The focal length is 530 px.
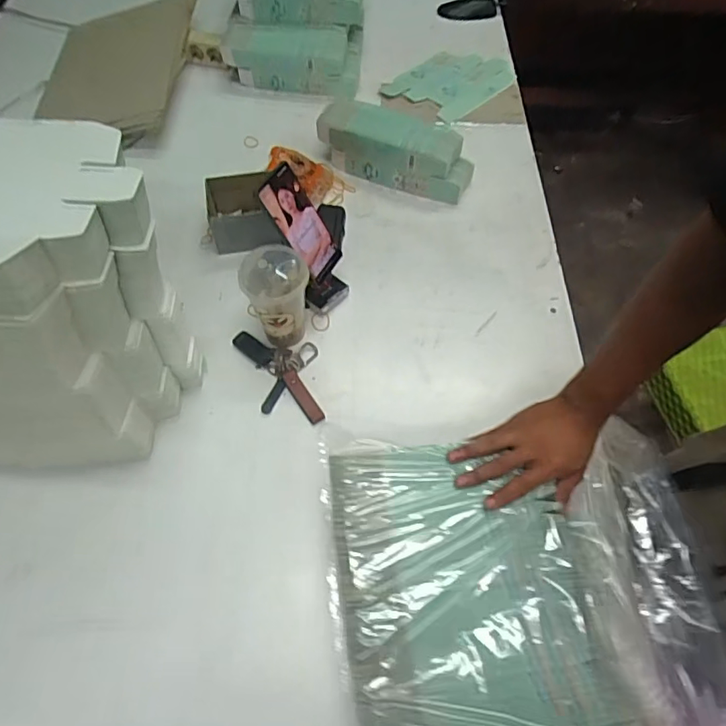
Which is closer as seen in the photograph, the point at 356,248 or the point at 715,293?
the point at 715,293

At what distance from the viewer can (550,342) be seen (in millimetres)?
791

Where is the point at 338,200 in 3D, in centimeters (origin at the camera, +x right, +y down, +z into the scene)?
(-4.4, -28.7, 92.9)

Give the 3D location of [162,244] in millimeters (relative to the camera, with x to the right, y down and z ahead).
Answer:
(-319, -189, 833)

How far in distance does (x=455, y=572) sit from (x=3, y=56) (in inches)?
55.23

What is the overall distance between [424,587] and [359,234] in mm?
563

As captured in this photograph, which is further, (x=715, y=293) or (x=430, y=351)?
(x=430, y=351)

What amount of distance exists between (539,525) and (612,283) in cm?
130.1

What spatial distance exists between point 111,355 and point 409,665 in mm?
422

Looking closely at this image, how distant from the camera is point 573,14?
1186mm

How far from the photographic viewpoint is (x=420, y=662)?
1.664 ft

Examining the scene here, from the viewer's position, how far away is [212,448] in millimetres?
693

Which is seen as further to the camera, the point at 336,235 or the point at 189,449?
the point at 336,235

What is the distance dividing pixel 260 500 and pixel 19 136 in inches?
17.72

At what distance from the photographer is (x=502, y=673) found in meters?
0.502

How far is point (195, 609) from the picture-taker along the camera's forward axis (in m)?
0.595

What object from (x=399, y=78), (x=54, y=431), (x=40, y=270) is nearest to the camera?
(x=40, y=270)

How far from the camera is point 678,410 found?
3.246 feet

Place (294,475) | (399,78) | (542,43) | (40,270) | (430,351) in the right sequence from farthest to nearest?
(542,43), (399,78), (430,351), (294,475), (40,270)

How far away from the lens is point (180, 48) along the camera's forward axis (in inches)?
45.02

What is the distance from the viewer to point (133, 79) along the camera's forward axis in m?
1.157

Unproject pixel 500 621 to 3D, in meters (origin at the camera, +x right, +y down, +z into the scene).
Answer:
(0.131, 0.246, 0.523)

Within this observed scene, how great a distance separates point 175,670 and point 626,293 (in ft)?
5.124
